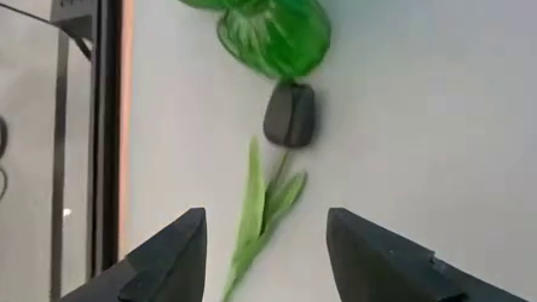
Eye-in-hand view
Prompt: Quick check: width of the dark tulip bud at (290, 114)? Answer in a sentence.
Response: In reality, the dark tulip bud at (290, 114) is 1.3 in wide.

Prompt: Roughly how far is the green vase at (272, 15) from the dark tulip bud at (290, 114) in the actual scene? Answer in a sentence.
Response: Measured point to point, the green vase at (272, 15) and the dark tulip bud at (290, 114) are 2.5 in apart.

